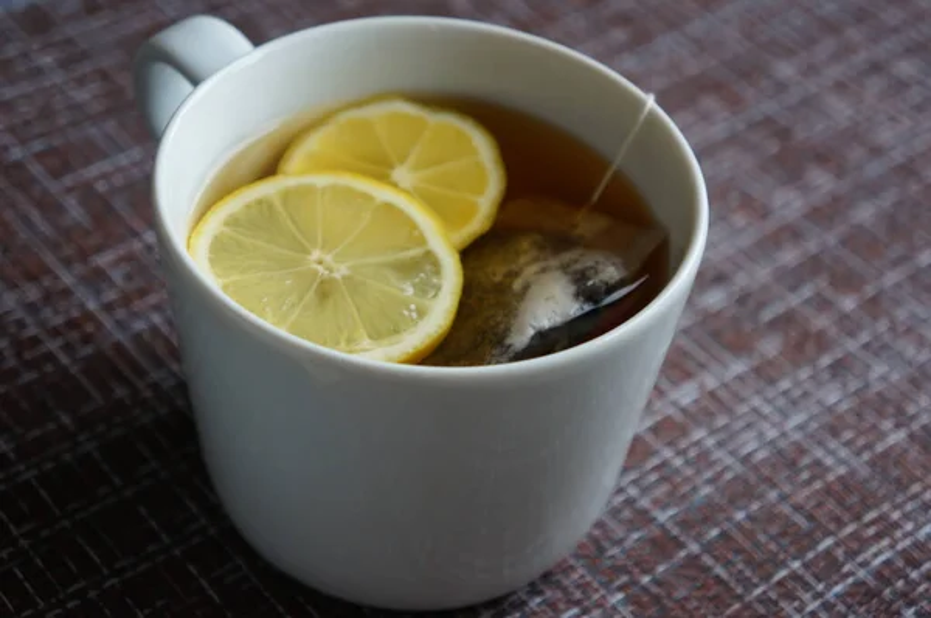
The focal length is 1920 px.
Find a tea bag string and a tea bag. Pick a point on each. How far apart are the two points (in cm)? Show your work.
Tea bag string: pixel (618, 156), depth ≈ 35.0 cm
Tea bag: pixel (551, 278), depth ≈ 34.5 cm
Offset across the image ≈ 2.6 cm
Depth offset = 35.0 - 34.5 = 0.5 cm
Total distance = √(offset across the image² + depth offset²) = √(2.6² + 0.5²) = 2.6 cm
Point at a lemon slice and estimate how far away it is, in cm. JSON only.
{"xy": [335, 263], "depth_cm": 33.1}
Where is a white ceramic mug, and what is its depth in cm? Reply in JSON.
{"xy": [377, 423], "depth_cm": 29.9}
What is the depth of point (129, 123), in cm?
42.6
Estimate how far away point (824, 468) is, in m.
0.375
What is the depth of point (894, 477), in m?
0.374
